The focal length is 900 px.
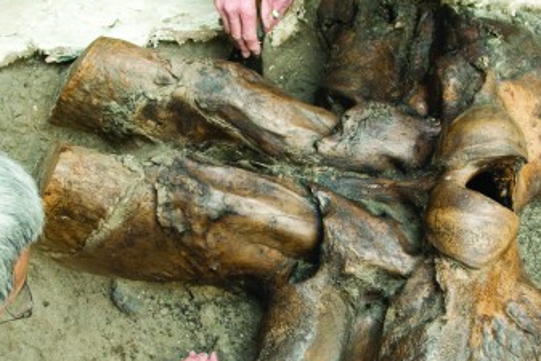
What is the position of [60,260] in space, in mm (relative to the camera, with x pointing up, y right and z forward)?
(-215, -564, 2392)

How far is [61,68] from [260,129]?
66cm

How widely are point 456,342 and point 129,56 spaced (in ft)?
3.54

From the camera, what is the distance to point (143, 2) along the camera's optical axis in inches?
111

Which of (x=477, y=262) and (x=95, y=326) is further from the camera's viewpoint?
(x=95, y=326)

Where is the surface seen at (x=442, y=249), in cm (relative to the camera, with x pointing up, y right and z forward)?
(-16, 39, 204)

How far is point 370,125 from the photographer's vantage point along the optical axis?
2344 mm

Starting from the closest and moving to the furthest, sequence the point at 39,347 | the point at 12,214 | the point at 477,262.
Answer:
1. the point at 12,214
2. the point at 477,262
3. the point at 39,347

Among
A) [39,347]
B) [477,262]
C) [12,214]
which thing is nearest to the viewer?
[12,214]

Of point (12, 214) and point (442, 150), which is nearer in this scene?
point (12, 214)

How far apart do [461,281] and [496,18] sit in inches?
30.9

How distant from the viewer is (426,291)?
6.81ft

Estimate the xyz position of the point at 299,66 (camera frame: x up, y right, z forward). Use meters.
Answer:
(0.34, 0.09, 2.71)

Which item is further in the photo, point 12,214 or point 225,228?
point 225,228

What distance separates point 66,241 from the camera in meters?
2.25

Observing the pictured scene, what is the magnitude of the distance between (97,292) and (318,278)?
0.67 m

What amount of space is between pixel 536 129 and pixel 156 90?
967 millimetres

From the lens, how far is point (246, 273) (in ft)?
7.54

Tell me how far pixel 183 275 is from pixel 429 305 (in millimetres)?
671

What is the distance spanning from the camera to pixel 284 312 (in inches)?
86.5

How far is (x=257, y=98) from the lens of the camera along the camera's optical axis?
7.68ft

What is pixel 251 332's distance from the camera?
7.91ft

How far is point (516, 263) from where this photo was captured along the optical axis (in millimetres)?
2134
